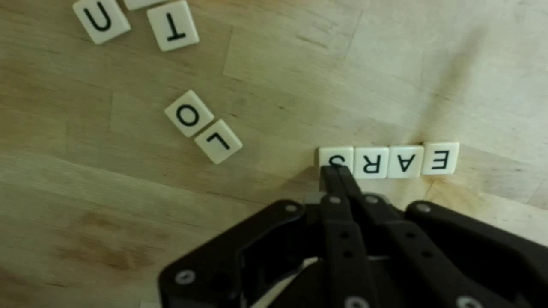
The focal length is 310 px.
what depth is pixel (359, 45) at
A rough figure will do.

15 centimetres

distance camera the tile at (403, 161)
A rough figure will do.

17 centimetres

